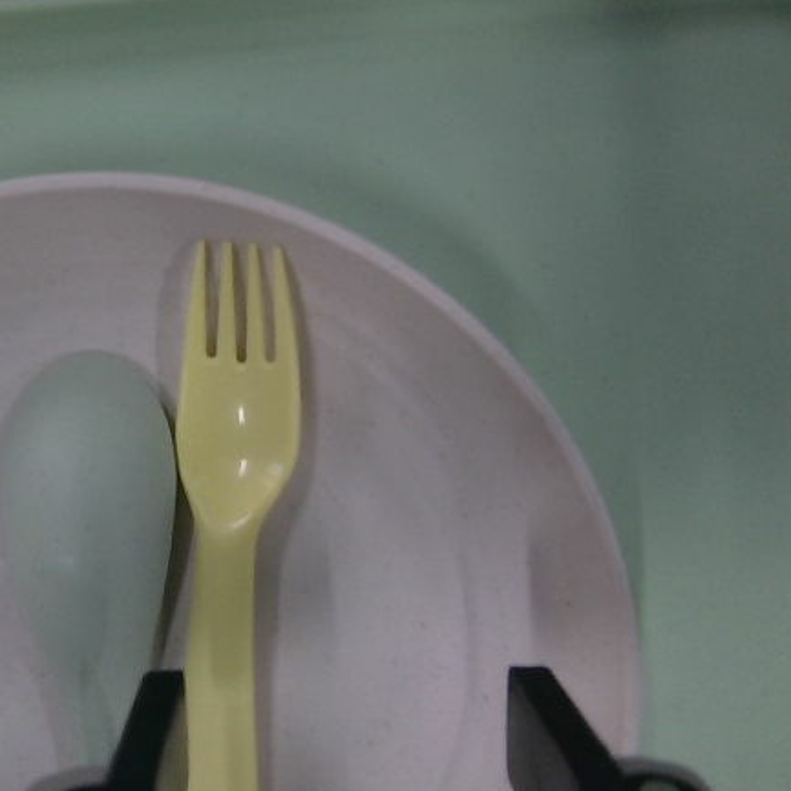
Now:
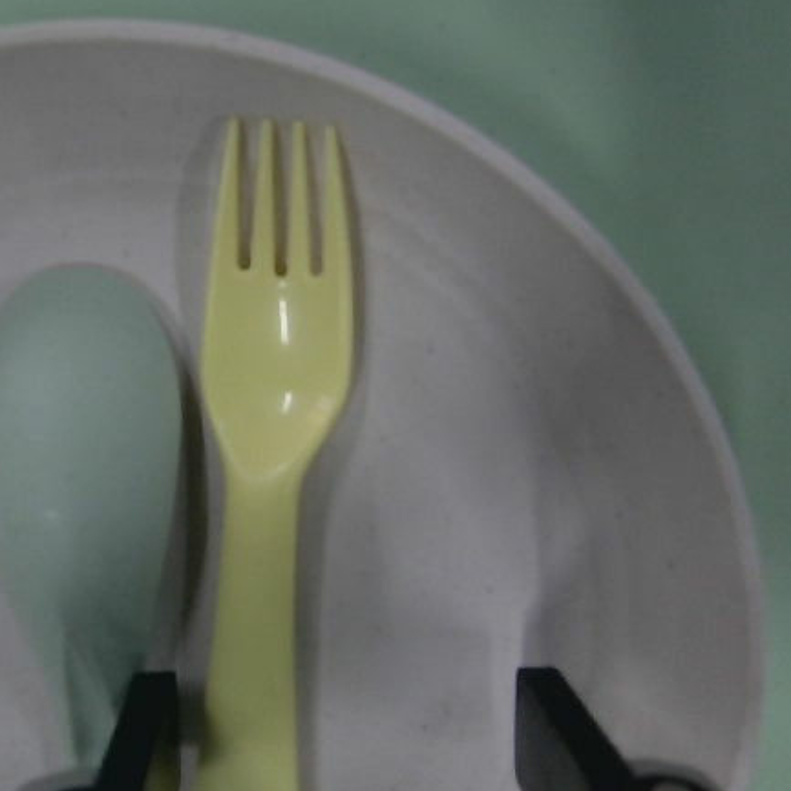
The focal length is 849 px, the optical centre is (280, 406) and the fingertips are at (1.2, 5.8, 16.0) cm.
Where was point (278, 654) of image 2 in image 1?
[241, 679]
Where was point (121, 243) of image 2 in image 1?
[115, 336]
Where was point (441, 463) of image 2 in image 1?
[377, 515]
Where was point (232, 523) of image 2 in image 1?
[203, 566]
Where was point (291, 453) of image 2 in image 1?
[249, 510]
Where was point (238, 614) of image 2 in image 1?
[207, 645]
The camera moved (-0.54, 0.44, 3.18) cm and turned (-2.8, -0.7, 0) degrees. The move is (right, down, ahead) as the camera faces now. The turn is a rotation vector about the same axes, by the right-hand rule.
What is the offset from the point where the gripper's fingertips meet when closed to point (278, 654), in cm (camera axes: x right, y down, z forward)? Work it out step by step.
Match in image 1: (241, 679)
Lens distortion: small
Without the rotation = (241, 679) rotated by (2.8, 0.7, 0) degrees = (252, 634)
Disparity in x = 252 - 278 = -26 px
Pixels from centre = 252 - 280 = -28 px
Depth = (focal length * move right - pixels from centre * move ahead) / disparity = (849 * (-0.54) - (-28) * 3.18) / (-26) = (-458.46 - (-89.04)) / (-26) = -369.42 / (-26) = 14.2 cm
Right of the camera = (x - centre x) * depth / focal length = (278 - 280) * 14.2 / 849 = 0.0 cm
Down from the camera = (y - centre y) * depth / focal length = (654 - 406) * 14.2 / 849 = 4.1 cm
From the fingertips = (right, down, depth) - fingertips = (0.0, 4.1, 14.2) - (1.2, 5.8, 16.0) = (-1.2, -1.7, -1.8) cm
Between the fingers? no
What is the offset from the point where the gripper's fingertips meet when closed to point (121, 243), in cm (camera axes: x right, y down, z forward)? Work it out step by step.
Match in image 1: (115, 336)
Lens distortion: small
Without the rotation = (115, 336) rotated by (2.8, 0.7, 0) degrees = (125, 294)
Disparity in y = 294 - 243 = 51 px
Pixels from centre = 294 - 406 = -112 px
Depth = (focal length * move down - pixels from centre * move ahead) / disparity = (849 * 0.44 - (-112) * 3.18) / 51 = (373.56 - (-356.16)) / 51 = 729.72 / 51 = 14.3 cm
Right of the camera = (x - centre x) * depth / focal length = (121 - 280) * 14.3 / 849 = -2.7 cm
Down from the camera = (y - centre y) * depth / focal length = (243 - 406) * 14.3 / 849 = -2.7 cm
From the fingertips = (right, down, depth) - fingertips = (-2.7, -2.7, 14.3) - (1.2, 5.8, 16.0) = (-3.9, -8.5, -1.7) cm
Between the fingers? no
